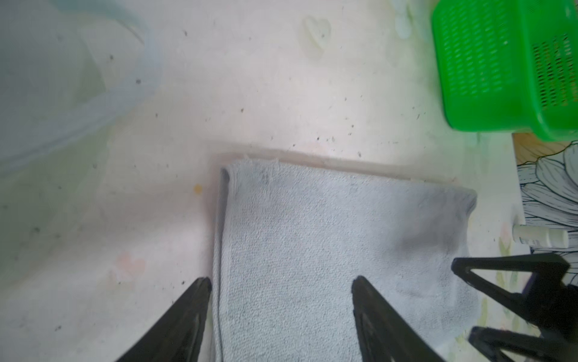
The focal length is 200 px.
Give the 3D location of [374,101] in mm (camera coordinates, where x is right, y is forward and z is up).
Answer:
(114, 247, 83)

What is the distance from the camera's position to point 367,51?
0.249m

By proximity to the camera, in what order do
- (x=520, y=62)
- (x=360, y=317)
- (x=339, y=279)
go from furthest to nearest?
(x=520, y=62) > (x=339, y=279) > (x=360, y=317)

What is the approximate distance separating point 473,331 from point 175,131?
0.259 metres

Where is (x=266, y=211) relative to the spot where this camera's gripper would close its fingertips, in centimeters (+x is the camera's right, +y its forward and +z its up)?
(-1.1, 6.6, 2.4)

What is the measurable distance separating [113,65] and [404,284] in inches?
12.36

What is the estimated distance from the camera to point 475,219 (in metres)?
0.338

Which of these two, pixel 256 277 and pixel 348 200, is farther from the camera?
pixel 348 200

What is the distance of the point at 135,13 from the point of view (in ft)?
0.464

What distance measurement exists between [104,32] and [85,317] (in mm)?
165

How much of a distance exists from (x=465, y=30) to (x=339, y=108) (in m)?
0.228

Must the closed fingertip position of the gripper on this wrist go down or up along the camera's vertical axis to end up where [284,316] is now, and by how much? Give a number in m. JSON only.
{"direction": "down", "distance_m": 0.055}

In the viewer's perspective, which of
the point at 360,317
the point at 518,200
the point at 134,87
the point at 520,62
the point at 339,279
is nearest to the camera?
the point at 360,317

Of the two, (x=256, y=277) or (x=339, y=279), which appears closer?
(x=256, y=277)

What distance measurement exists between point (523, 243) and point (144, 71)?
2.264 ft

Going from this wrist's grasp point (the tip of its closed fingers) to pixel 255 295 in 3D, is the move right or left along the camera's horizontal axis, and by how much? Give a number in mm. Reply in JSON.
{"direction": "left", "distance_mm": 19}

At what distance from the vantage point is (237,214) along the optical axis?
15.3 cm

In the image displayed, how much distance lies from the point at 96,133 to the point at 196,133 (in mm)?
58

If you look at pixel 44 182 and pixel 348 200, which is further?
pixel 348 200

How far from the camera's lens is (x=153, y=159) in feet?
0.456

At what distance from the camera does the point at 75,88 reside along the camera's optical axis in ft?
0.406

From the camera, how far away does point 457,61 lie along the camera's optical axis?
0.288m

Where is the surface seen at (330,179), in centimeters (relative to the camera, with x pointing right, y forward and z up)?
(4.5, 18.6, -0.4)

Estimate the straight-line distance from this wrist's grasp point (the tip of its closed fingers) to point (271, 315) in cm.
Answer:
8.4

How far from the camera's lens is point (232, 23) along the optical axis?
173 millimetres

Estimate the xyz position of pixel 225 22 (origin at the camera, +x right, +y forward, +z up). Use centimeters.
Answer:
(-4.7, 17.0, 11.8)

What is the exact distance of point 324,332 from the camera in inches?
6.85
